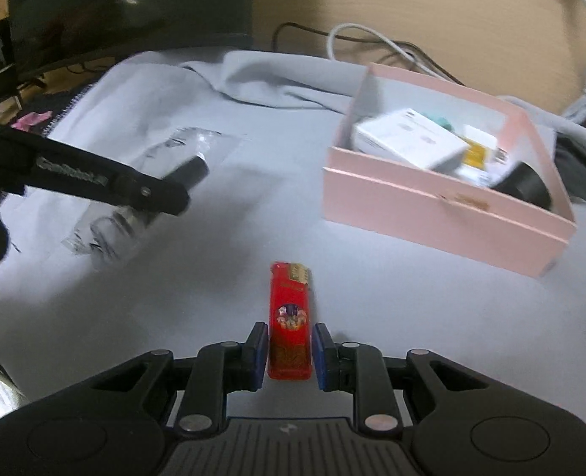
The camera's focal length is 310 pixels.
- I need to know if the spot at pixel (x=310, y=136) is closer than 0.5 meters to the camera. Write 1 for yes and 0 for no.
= 1
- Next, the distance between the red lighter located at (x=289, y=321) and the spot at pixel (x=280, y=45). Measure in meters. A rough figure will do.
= 0.47
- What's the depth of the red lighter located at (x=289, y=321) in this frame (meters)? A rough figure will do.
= 0.16
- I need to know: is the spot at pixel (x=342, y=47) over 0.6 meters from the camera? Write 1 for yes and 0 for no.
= 0
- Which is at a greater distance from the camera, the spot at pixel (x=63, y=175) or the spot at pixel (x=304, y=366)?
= spot at pixel (x=304, y=366)
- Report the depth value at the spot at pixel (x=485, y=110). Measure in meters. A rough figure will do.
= 0.29
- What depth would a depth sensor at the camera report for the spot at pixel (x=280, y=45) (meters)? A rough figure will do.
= 0.46
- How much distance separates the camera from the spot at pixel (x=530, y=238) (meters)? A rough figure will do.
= 0.18
